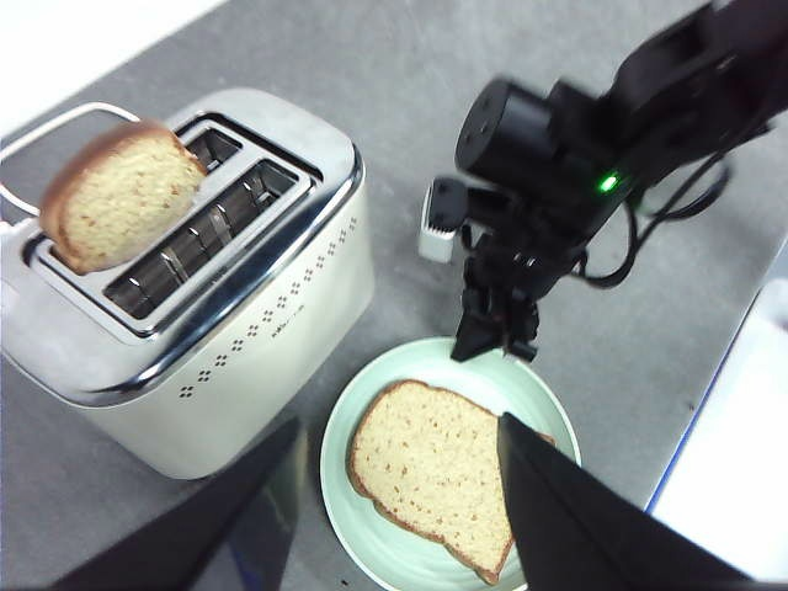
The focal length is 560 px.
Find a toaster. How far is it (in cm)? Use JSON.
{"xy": [179, 347], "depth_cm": 31.9}
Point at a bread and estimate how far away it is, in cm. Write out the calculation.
Pixel: (127, 187)
Edge pixels: (56, 253), (178, 140)
Span in pixels = √((178 − 56)² + (253 − 140)²) = 166 px
Actual span ≈ 10.3 cm
Distance = focal length × actual span / span in pixels = 560 × 10.3 / 166 = 34.7 cm
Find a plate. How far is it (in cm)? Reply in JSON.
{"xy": [398, 559], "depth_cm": 41.6}
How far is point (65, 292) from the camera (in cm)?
33.6
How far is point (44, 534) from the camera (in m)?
0.436
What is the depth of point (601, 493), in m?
0.087
